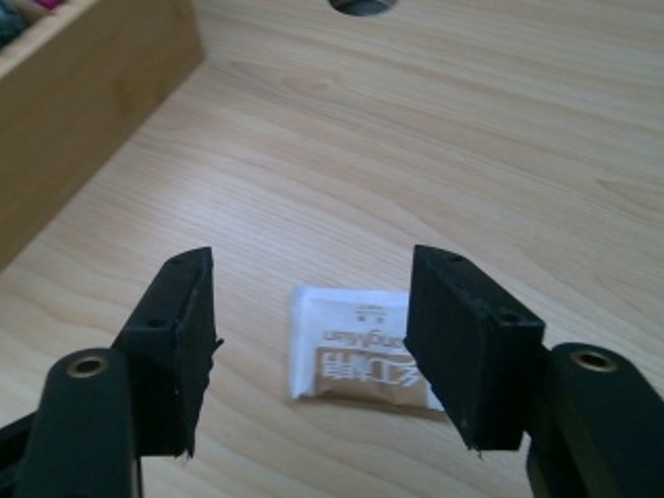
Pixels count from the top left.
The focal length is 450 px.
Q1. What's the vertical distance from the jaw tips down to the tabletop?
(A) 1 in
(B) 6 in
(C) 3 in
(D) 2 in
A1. C

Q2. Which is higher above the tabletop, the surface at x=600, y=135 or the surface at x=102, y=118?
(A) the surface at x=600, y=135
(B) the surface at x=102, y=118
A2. B

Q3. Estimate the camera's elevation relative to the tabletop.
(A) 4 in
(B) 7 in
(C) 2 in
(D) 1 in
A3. B

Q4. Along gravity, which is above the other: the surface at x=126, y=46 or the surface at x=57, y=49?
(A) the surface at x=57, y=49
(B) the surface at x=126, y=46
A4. A

